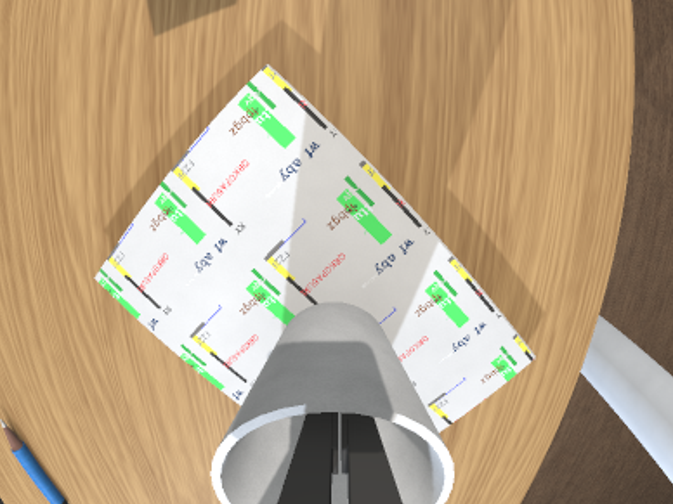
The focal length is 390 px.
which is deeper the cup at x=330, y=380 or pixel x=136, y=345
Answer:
pixel x=136, y=345
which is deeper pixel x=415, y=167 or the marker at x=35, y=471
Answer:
marker at x=35, y=471
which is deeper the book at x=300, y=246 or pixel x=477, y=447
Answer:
pixel x=477, y=447
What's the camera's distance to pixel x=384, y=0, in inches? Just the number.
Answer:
5.9
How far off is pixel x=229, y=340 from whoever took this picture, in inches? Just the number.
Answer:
7.2
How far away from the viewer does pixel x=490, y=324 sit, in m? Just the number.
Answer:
0.180
